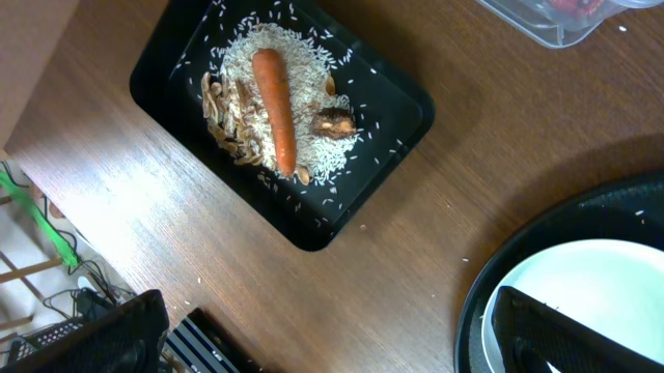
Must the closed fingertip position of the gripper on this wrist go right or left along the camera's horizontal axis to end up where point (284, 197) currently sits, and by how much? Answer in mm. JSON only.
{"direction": "left", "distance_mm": 52}

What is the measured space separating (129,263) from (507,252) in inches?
17.82

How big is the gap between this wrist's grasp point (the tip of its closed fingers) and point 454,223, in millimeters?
264

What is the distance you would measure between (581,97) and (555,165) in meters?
0.06

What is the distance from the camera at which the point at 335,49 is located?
0.33m

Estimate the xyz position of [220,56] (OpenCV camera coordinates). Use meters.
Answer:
(-0.121, -0.140, 0.358)

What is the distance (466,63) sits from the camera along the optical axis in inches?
12.01

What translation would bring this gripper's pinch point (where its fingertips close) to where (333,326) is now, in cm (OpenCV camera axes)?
(0.1, 12.5, 28.8)

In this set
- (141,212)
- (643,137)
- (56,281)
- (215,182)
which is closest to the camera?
(643,137)

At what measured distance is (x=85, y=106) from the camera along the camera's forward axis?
417 millimetres

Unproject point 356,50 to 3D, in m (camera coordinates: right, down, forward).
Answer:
(0.022, -0.132, 0.323)

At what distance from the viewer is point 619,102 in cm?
28.1

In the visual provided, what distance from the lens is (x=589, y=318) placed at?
0.31 m

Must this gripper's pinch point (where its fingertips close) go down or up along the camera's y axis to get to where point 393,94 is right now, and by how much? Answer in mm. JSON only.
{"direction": "up", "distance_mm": 123}

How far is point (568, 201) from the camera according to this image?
29.3 centimetres

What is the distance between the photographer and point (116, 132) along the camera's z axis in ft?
1.35

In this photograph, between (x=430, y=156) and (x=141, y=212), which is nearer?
(x=430, y=156)

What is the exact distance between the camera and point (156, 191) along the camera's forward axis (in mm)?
412

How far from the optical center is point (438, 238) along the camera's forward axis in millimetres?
337

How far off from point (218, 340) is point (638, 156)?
47.7 centimetres

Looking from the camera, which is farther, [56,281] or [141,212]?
[56,281]

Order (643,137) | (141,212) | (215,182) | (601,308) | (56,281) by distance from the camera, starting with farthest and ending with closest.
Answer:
(56,281) → (141,212) → (215,182) → (601,308) → (643,137)

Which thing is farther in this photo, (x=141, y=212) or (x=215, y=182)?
(x=141, y=212)

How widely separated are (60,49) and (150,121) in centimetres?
15.3

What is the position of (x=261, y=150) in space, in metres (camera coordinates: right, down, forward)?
(-0.075, -0.039, 0.356)

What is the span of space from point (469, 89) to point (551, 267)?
7.14 inches

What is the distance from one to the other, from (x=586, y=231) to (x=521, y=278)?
0.07 meters
